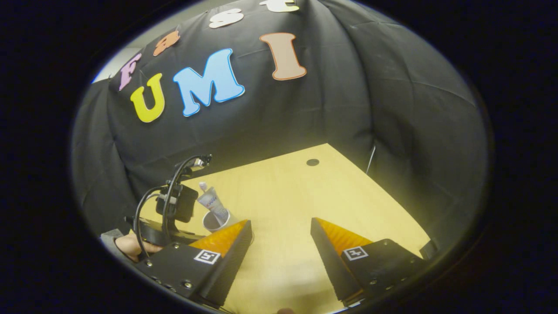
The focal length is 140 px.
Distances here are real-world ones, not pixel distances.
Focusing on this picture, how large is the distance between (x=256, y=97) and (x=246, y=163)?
382 millimetres

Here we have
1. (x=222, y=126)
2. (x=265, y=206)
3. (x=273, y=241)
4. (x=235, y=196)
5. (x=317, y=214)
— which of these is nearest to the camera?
(x=273, y=241)

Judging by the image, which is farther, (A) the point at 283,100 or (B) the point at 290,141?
(B) the point at 290,141

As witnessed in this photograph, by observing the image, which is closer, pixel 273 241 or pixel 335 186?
pixel 273 241

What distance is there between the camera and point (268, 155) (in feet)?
2.310

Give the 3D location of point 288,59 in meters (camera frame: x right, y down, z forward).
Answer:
(0.041, -0.500, 0.460)

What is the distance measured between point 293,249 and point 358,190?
284 mm

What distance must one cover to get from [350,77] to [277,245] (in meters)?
0.784

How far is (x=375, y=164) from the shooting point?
0.598m

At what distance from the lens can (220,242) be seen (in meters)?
0.091

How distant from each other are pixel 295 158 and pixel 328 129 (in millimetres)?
228

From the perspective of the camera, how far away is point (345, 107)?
21.98 inches

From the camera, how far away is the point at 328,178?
483 mm

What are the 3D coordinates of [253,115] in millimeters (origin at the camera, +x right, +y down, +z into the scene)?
(-115, -231, 595)

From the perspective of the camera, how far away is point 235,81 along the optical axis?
0.505m

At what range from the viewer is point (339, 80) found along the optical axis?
496 mm

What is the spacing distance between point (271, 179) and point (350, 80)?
0.623 metres

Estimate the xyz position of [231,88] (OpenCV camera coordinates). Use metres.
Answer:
(-0.212, -0.364, 0.520)

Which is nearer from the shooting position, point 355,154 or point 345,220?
point 345,220

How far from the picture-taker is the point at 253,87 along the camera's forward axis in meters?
0.524

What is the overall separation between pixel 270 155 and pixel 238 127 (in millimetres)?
224

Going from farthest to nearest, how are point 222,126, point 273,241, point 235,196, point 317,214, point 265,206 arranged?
point 222,126 > point 235,196 > point 265,206 > point 317,214 > point 273,241

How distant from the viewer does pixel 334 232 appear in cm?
10.5
